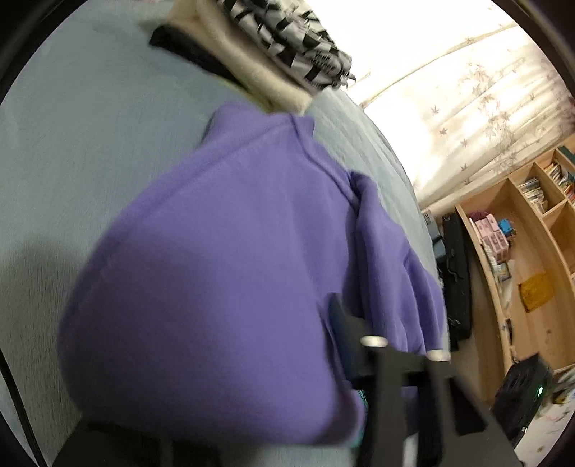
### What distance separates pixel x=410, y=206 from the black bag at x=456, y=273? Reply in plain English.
The estimated distance from the black bag at x=456, y=273 to pixel x=410, y=206 is 575 mm.

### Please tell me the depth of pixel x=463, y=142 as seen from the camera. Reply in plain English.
The distance from the camera to pixel x=463, y=142 comes out to 897 mm.

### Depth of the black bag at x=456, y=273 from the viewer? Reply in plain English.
The photo places the black bag at x=456, y=273 at a depth of 903 mm.

